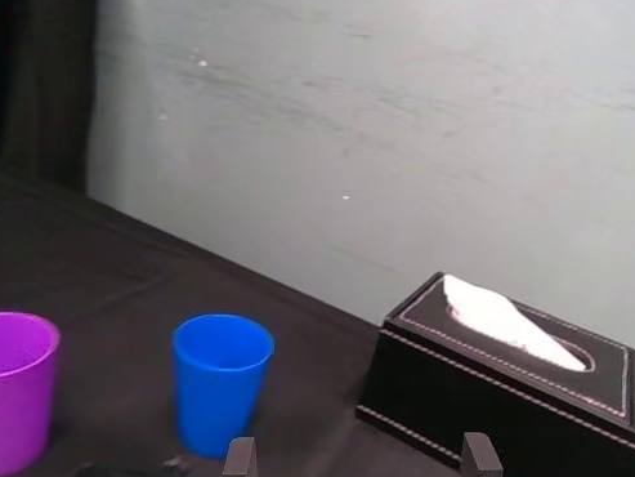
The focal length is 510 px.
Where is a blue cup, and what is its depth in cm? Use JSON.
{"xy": [223, 352], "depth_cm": 36.3}
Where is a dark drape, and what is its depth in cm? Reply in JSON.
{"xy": [3, 66], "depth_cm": 84.1}
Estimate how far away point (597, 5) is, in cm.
57.6
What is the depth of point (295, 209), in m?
0.859
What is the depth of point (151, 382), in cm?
40.0
